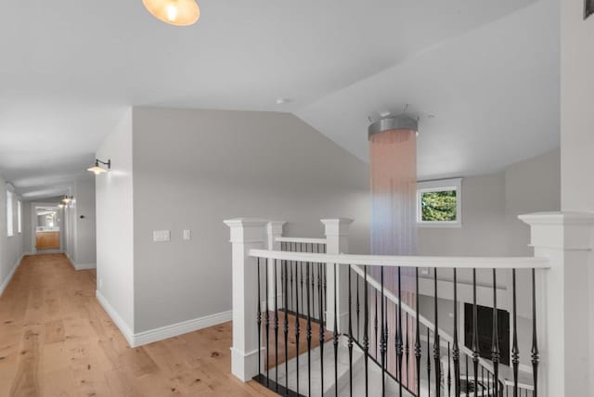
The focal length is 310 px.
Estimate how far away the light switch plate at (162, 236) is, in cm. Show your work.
Edges: (152, 236), (170, 235)
Physical size ≈ 18.4 cm
Size in pixels = √((170 - 152)² + (236 - 235)²) = 18 px
Depth = focal length · physical size / size in pixels = 310 · 18.4 / 18 = 316.9 cm
